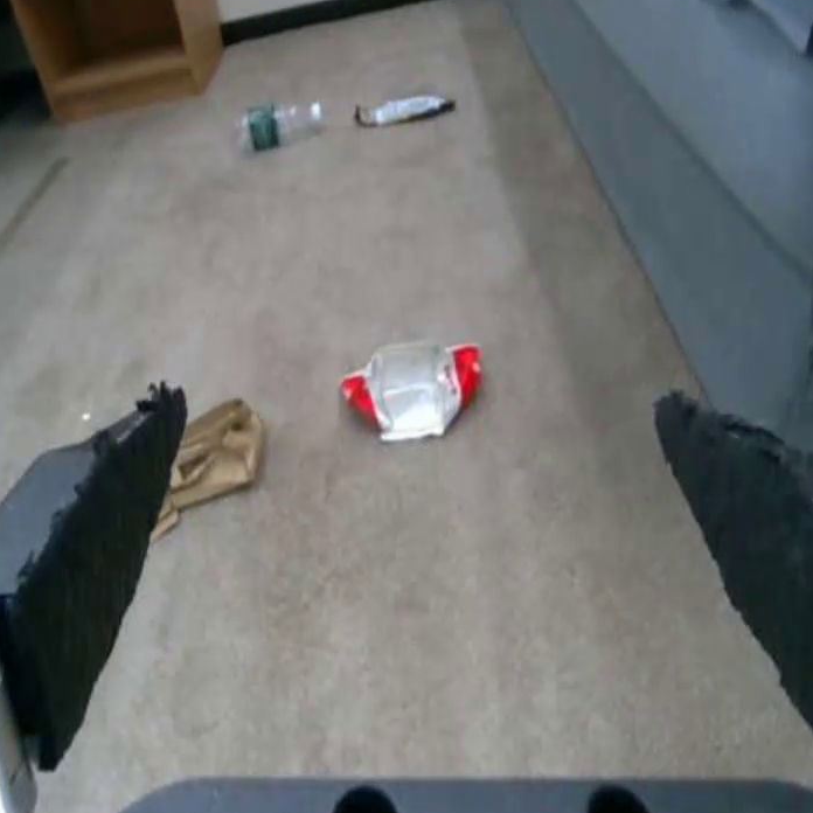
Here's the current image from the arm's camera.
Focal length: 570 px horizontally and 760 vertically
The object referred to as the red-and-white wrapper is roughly 15.2 cm long.
